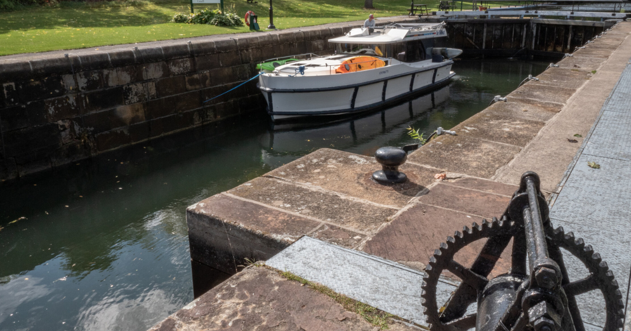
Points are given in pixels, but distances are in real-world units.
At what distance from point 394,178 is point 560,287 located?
3.30 m

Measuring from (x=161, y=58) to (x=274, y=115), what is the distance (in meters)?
3.12

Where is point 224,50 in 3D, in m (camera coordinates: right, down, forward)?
(-2.46, -3.08, 13.70)

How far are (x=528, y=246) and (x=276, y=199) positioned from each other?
292 cm

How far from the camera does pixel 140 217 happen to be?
7.93 m

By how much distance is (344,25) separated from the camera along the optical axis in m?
19.8

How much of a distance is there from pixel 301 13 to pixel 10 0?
1301 centimetres

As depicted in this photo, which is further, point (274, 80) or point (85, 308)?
point (274, 80)

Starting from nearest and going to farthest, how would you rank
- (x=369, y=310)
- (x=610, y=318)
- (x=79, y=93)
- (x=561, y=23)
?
(x=610, y=318), (x=369, y=310), (x=79, y=93), (x=561, y=23)

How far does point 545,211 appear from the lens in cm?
166

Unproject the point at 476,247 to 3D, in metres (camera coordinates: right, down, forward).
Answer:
(1.03, 0.53, 3.26)

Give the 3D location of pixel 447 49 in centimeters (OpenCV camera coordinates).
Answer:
(470, -412, 1826)

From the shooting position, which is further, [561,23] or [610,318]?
[561,23]

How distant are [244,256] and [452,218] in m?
1.56

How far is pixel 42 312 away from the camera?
543 cm

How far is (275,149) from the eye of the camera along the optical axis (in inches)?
468

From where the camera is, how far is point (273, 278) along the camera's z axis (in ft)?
9.80

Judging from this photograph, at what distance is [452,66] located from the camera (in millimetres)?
23950

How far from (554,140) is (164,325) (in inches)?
183

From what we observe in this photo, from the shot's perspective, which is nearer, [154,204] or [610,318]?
[610,318]

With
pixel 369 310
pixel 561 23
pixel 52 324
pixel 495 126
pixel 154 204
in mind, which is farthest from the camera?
pixel 561 23

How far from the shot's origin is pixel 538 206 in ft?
5.23

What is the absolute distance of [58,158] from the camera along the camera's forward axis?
10.0 meters
